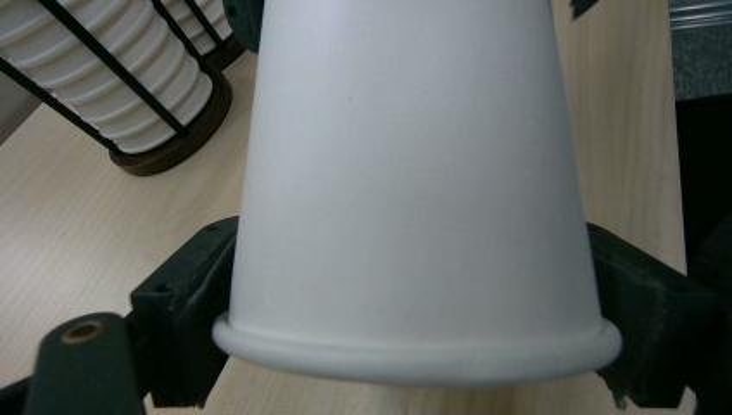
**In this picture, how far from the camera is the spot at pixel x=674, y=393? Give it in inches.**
2.5

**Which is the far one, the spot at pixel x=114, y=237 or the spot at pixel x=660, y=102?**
spot at pixel x=114, y=237

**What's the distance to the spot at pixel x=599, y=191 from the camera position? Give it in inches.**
5.9

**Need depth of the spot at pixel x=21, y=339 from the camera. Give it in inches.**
9.0

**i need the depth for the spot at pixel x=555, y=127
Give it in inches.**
2.4

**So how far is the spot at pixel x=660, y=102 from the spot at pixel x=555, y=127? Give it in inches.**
5.6

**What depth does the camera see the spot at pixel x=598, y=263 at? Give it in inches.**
2.8

